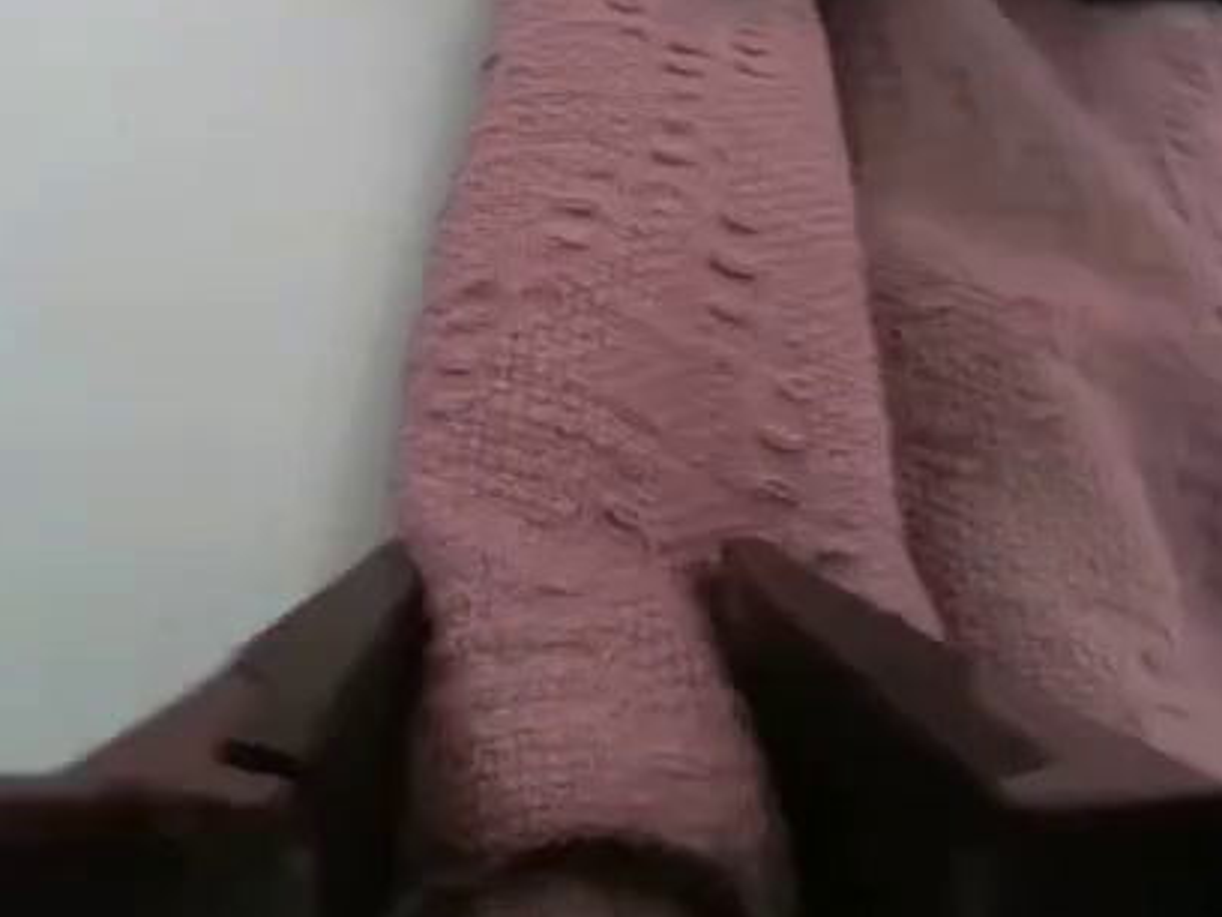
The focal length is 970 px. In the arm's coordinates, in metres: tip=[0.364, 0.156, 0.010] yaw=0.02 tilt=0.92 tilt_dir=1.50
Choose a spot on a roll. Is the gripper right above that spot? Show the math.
Roll: at (564, 621)
Going straight down, the gripper lands at: (565, 582)
Gap right in the picture: about -0.004 m
Gap up in the picture: about -0.010 m
Picture right, in the arm's axes = (cos(yaw), sin(yaw)) = (cos(0.02), sin(0.02)) = (1.000, 0.020)
Picture up, in the arm's axes = (-sin(yaw), cos(yaw)) = (-0.020, 1.000)
Move = gap right * picture right + gap up * picture up = -0.004 * (1.000, 0.020) + (-0.010) * (-0.020, 1.000) = (-0.004, -0.010) m
Goal = tip + move = (0.364, 0.156) + (-0.004, -0.010) = (0.360, 0.146) m
Distance to move = sqrt((-0.004)^2 + (-0.010)^2) = 0.011 m
Lined up (within 0.02 m)? 0.011 < 0.02, so yes
